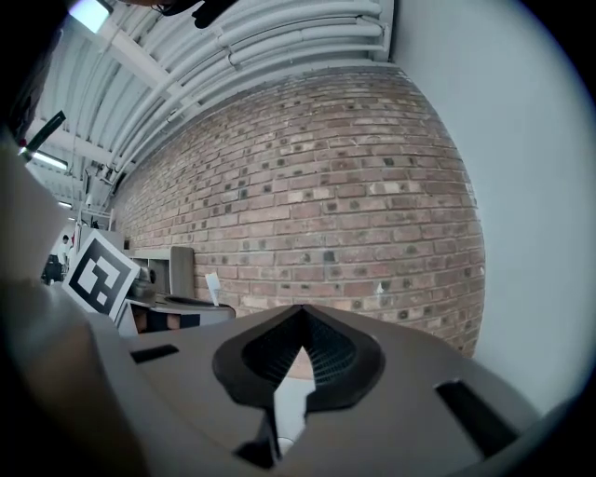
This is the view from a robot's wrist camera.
**Question:** The point at column 243, row 217 is how far from the camera in cm?
**Answer:** 58.4 centimetres.

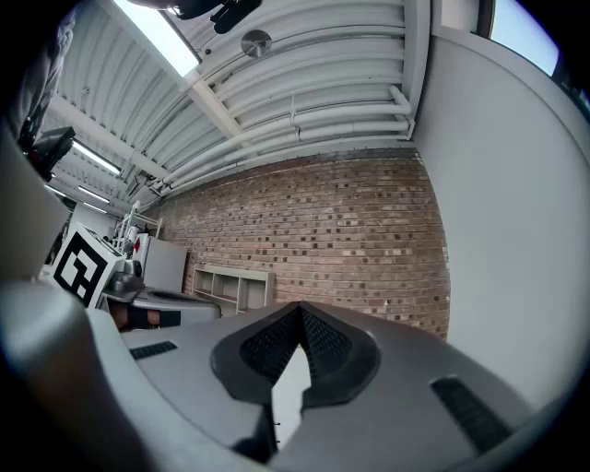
**Question:** The point at column 375, row 198 is how far from the camera in cm?
**Answer:** 104.8 centimetres.

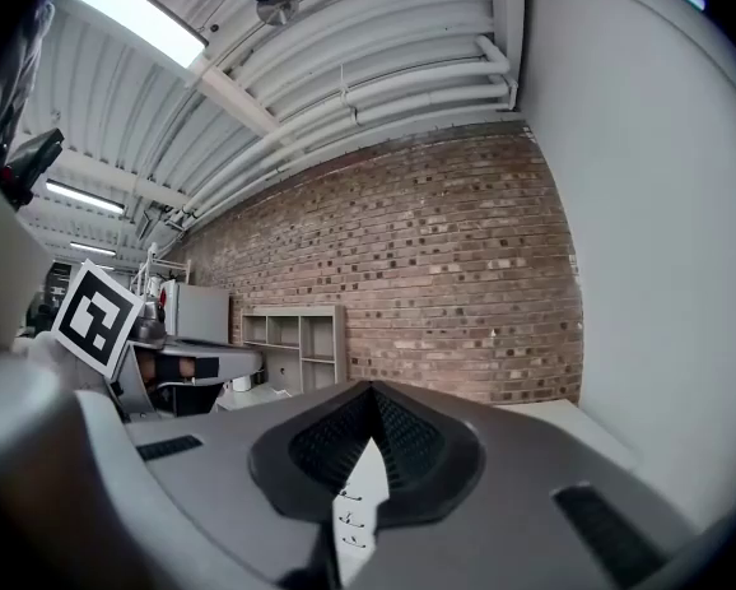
**Question:** The point at column 405, row 370 is how far from the camera in cm?
**Answer:** 104.7 centimetres.

